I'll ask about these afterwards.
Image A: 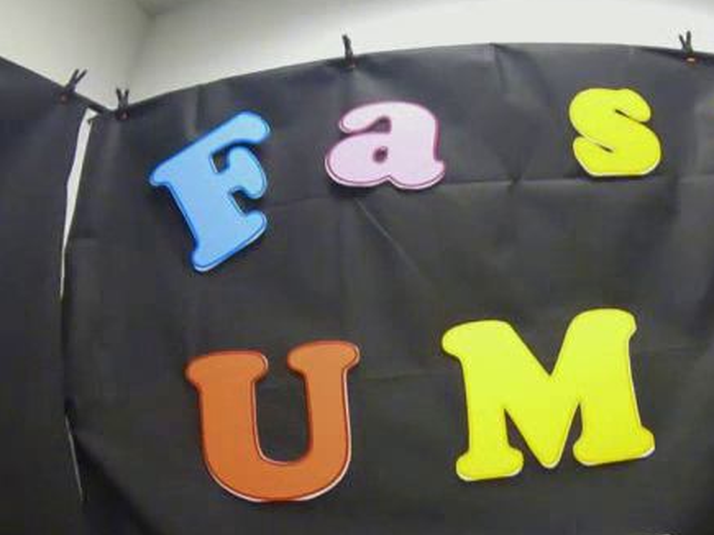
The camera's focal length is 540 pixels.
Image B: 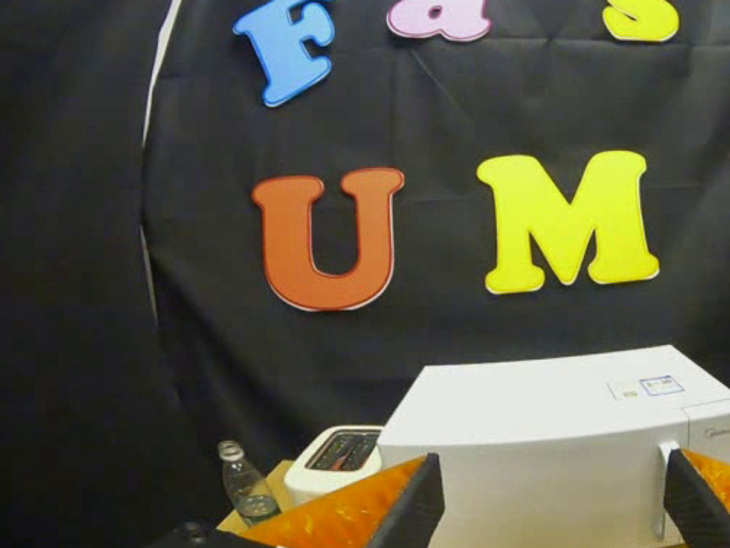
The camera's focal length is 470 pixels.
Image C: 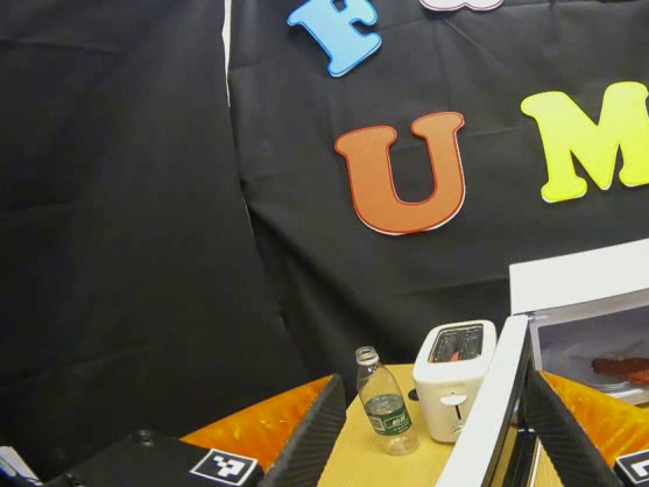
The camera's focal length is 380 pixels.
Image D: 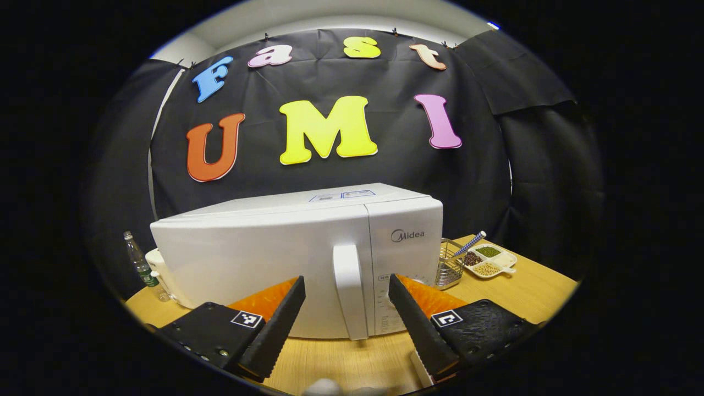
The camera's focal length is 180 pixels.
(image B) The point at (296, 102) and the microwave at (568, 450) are 85.4 centimeters apart.
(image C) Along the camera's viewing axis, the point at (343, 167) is 86.9 centimeters out.
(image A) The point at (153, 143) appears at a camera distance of 107.8 centimeters.
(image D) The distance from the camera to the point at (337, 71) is 56.2 centimeters.
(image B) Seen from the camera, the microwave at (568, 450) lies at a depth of 39.0 centimeters.
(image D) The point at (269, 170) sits 56.1 centimeters from the camera.
